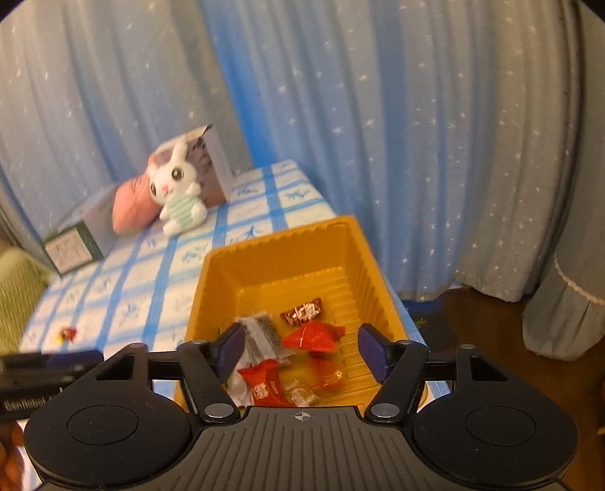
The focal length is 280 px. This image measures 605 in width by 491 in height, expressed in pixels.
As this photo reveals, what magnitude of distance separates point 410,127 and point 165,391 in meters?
0.86

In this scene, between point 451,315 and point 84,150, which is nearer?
point 84,150

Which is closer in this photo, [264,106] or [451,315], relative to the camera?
[264,106]

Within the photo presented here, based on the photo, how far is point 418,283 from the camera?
3.681 ft

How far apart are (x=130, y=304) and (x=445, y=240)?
1.03 metres

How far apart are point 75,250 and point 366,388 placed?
748 millimetres

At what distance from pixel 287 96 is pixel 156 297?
619 mm

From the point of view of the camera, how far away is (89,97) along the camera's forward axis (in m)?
0.67

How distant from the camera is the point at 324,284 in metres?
0.39

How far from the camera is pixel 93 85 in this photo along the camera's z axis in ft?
2.08

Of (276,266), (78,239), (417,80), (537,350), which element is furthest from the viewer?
(537,350)

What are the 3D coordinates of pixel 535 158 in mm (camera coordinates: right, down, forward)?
(799, -351, 672)

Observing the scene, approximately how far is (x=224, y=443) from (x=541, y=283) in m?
1.38

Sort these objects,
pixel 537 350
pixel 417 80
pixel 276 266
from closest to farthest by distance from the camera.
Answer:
1. pixel 276 266
2. pixel 417 80
3. pixel 537 350

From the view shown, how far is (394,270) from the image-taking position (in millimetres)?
1062

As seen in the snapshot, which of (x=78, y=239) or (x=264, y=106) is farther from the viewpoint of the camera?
(x=264, y=106)

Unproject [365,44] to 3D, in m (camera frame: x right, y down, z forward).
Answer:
(0.160, -0.543, 0.543)

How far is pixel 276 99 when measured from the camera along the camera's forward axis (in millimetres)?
712

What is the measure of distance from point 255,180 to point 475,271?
100.4 centimetres

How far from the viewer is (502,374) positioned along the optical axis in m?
0.06

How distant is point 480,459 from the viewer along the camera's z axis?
3.6 cm

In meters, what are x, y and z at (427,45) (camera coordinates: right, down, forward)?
(0.350, -0.602, 0.559)

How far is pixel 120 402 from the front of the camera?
5.2 centimetres
